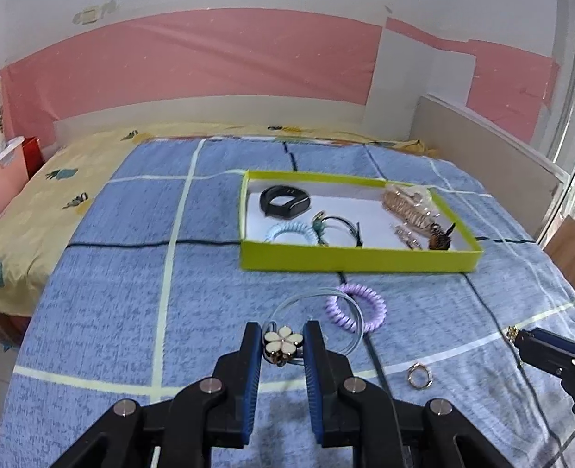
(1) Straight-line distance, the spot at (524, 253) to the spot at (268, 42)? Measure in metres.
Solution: Somewhere around 1.308 meters.
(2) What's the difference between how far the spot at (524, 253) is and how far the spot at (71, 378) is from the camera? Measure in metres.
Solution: Something like 0.216 meters.
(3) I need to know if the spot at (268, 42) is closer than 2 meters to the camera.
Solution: yes
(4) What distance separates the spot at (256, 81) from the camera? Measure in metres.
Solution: I'd estimate 1.247 meters.
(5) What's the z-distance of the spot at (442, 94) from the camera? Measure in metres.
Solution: Estimated at 1.200 meters.
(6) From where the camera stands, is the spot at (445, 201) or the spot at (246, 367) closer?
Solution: The spot at (246, 367) is closer to the camera.
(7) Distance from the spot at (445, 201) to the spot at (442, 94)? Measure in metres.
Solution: About 1.144 meters, straight-line.
